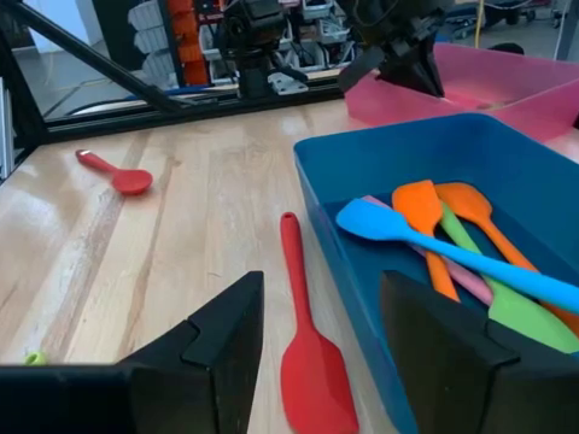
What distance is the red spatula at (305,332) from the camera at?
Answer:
roughly 25.8 centimeters
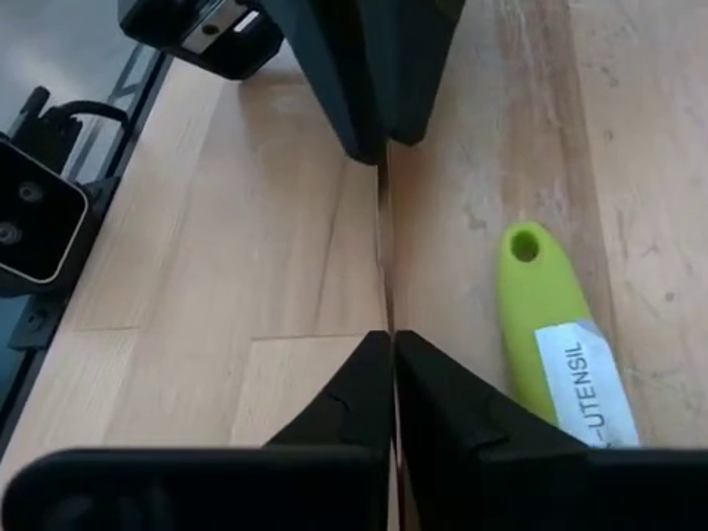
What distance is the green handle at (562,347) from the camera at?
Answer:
roughly 9.3 centimeters
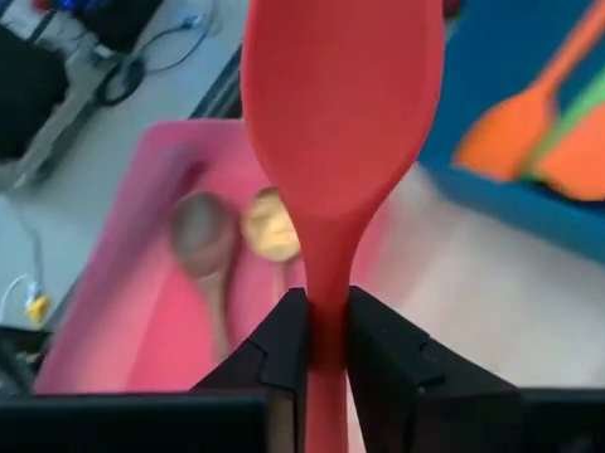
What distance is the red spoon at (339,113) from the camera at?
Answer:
roughly 8.7 centimeters
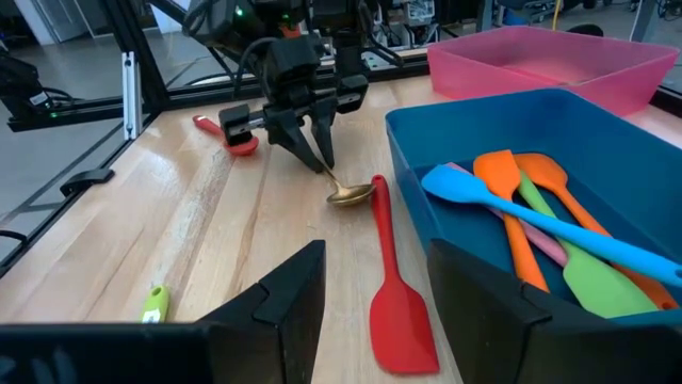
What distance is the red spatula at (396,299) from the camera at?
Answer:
roughly 24.3 centimeters
